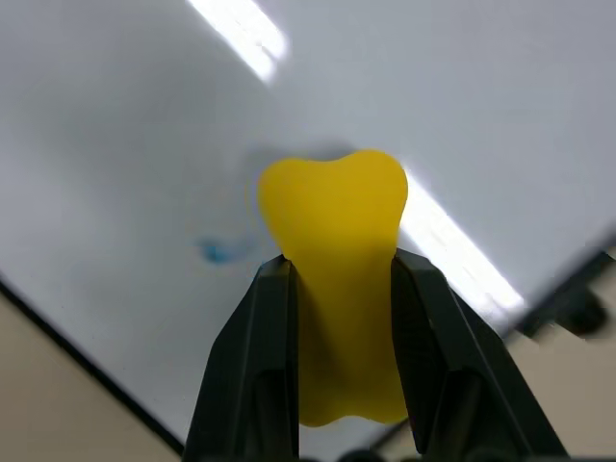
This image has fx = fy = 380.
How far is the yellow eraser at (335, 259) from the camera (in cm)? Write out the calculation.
Real span: about 6.2 cm
Edge pixels: (331, 161), (342, 417)
Apparent span = sqrt((342 - 331)^2 + (417 - 161)^2) = 256 px
Distance = focal length * real span / apparent span = 380 * 6.2 / 256 = 9.2 cm
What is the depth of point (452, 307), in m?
0.07
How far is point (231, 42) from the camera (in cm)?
10.1
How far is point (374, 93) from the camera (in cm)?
10.5
